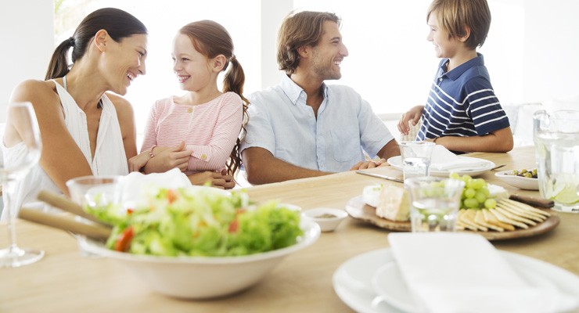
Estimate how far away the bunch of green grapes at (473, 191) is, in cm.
120.7
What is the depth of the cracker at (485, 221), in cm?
110.8
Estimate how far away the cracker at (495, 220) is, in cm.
110.0
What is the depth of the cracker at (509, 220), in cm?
110.4
